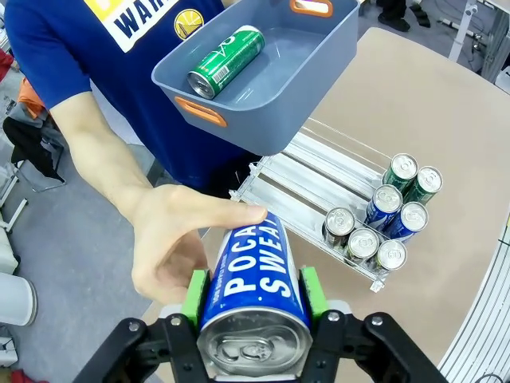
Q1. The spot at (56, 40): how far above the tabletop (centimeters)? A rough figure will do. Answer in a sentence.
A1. It's 44 cm up.

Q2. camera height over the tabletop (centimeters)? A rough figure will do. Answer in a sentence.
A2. It's 60 cm up.

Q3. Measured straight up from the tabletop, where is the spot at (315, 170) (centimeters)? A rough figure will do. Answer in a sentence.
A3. Its height is 0 cm.

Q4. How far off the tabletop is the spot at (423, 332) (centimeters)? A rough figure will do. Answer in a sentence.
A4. Its height is 0 cm.

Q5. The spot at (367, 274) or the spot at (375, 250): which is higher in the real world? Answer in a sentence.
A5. The spot at (375, 250) is higher.

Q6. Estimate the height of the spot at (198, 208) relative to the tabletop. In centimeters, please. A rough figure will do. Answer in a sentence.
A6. It's 41 cm up.

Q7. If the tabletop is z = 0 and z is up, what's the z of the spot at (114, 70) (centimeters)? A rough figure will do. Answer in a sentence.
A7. It's 33 cm up.

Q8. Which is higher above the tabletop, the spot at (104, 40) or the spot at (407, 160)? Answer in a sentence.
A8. The spot at (104, 40) is higher.

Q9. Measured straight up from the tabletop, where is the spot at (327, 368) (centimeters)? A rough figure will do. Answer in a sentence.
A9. Its height is 49 cm.

